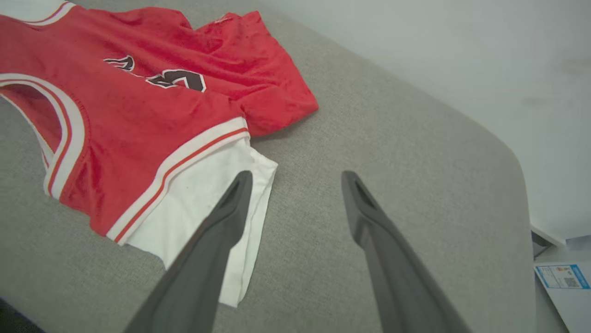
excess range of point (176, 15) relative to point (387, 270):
8.7in.
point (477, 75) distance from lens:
18.6in.
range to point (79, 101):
8.7in.
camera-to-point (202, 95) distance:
8.9in.
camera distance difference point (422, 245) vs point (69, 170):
2.2in.
